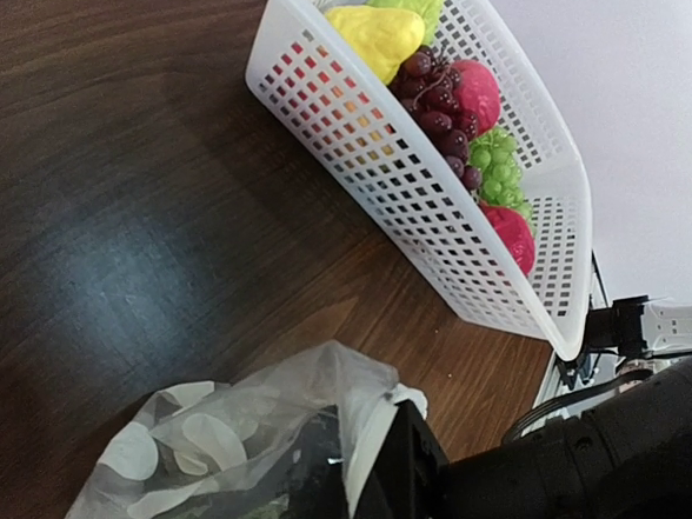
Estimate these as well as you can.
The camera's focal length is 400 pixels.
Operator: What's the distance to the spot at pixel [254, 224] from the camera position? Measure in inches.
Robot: Its depth is about 9.3 inches.
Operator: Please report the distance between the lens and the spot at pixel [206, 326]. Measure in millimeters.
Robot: Its depth is about 203 millimeters.
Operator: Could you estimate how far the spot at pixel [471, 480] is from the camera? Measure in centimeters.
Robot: I'd say 10.9 centimeters.
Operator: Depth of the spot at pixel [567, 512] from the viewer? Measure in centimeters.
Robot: The spot at pixel [567, 512] sits about 8.6 centimeters away.
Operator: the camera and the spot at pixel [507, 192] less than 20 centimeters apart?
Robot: No.
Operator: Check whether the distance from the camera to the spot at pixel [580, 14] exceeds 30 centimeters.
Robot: Yes.
